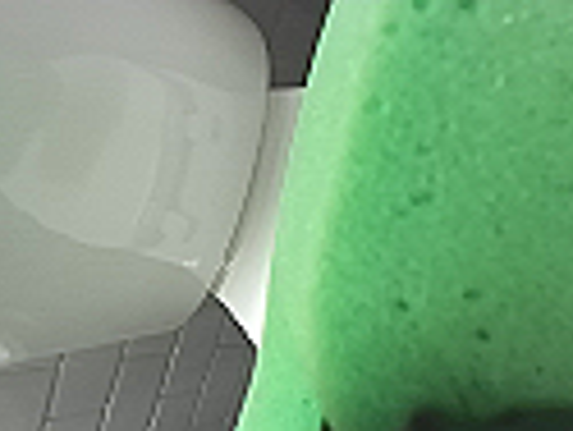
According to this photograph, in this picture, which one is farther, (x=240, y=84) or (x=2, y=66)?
(x=240, y=84)

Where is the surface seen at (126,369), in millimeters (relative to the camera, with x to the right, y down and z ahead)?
(-229, 221, 579)

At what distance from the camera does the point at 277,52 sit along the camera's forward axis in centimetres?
54.9

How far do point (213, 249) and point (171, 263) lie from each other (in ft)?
0.13

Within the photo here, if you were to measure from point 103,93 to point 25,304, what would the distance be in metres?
0.16

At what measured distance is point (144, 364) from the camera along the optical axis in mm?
596

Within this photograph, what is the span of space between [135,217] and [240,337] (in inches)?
17.49

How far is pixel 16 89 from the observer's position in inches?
9.84

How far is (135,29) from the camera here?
0.29 metres

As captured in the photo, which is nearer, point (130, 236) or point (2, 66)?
point (2, 66)

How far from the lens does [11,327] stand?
30.2 centimetres

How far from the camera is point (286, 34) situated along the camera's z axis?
54.2cm

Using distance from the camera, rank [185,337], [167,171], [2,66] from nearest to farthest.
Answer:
[2,66] < [167,171] < [185,337]

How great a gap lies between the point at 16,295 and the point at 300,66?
17.43 inches

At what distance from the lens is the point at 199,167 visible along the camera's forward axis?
1.098 feet

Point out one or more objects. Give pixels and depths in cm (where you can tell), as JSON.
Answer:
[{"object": "glossy tank", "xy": [75, 171], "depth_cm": 28.4}, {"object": "sponge", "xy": [479, 208]}]

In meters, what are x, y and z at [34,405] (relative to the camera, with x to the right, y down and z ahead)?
(-0.317, 0.240, 0.510)

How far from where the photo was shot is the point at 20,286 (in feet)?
0.95
